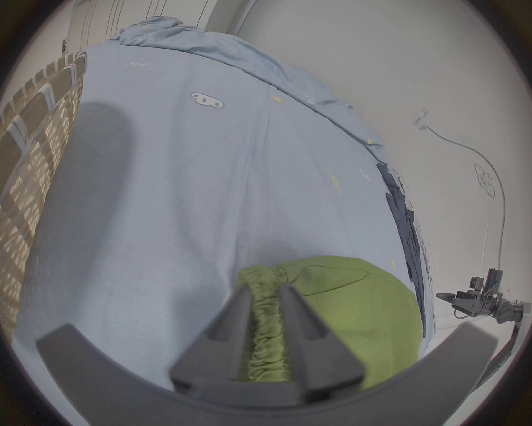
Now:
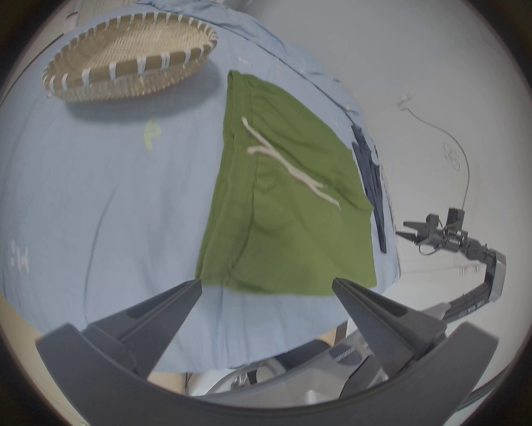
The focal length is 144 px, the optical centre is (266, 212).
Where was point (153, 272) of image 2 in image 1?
out of view
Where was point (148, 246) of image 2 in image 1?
out of view
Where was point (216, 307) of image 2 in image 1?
out of view
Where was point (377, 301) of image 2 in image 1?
on the gripper
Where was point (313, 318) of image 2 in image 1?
out of view
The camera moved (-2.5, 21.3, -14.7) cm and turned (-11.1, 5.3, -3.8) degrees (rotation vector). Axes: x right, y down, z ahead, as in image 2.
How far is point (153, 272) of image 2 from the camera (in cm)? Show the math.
Match in image 1: out of view, so can't triangulate
Depth by eye ≈ 11.0 cm
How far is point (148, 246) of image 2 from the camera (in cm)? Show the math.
Match in image 1: out of view, so can't triangulate
Depth by eye ≈ 11.3 cm
